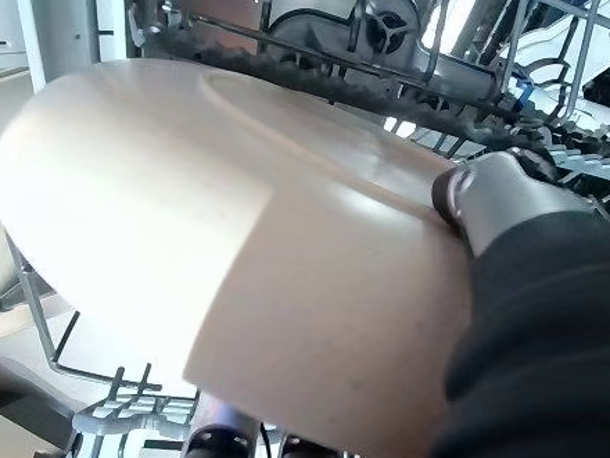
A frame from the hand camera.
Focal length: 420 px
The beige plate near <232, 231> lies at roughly 0.082 metres from the camera.
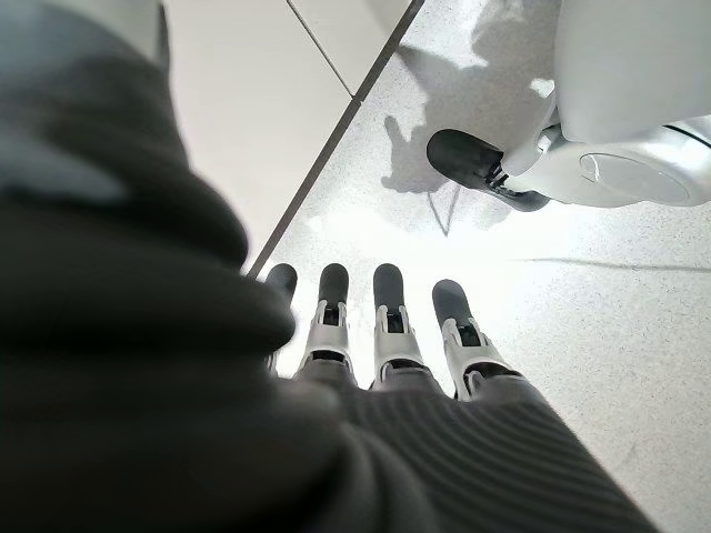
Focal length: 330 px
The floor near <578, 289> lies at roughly 0.463 metres from the camera.
